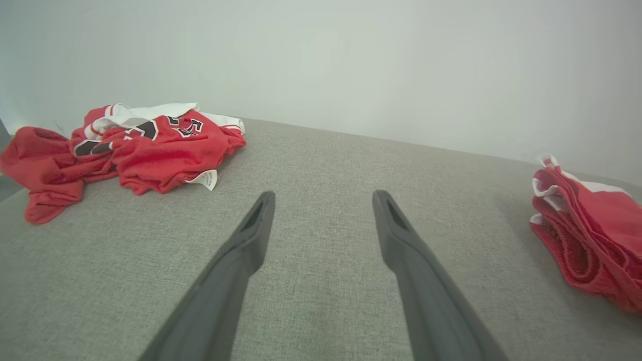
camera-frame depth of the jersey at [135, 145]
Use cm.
The jersey at [135, 145] sits about 23.6 centimetres away.
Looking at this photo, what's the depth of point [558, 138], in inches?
The depth is 23.6 inches.
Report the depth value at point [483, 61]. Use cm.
I'd say 52.2 centimetres.
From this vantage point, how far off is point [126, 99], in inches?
Point [126, 99] sits about 23.9 inches away.
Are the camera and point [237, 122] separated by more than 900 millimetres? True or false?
False.
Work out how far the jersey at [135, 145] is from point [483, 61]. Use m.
0.660 metres or so.
